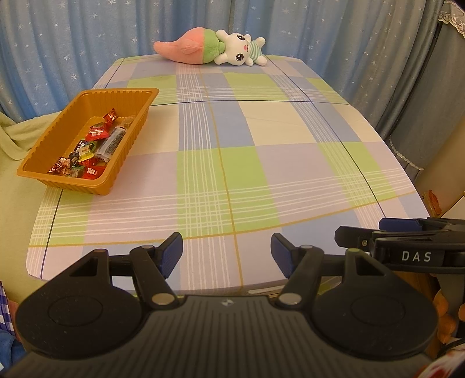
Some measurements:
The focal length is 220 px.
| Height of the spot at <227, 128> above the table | 0.000 m |
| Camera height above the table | 0.276 m |
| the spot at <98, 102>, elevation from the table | 0.039 m |
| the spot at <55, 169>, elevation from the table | 0.021 m |
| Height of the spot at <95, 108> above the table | 0.026 m |
